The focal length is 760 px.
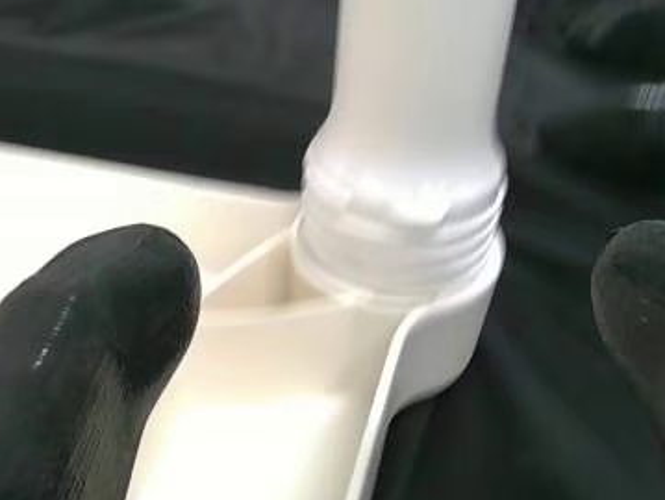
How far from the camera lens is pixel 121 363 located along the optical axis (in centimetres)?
7.6

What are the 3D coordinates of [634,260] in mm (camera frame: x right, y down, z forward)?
(37, 1, 93)

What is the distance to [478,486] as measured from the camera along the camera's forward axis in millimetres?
189

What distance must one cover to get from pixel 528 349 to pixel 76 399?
177mm

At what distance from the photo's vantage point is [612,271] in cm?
9.8

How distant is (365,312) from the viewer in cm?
19.6

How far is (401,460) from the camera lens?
0.198m

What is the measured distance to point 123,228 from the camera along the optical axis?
0.314 feet

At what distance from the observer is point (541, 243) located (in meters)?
0.254

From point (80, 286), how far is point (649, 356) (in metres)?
0.065

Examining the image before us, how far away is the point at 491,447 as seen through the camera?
19.8 cm

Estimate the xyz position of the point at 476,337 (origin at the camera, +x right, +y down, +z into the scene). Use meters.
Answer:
(0.041, 0.025, 0.215)

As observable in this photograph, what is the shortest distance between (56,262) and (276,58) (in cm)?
32.5

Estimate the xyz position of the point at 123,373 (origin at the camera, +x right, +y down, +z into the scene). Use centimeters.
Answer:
(-2.1, 1.2, 7.6)

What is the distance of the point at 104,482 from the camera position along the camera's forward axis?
7.2cm
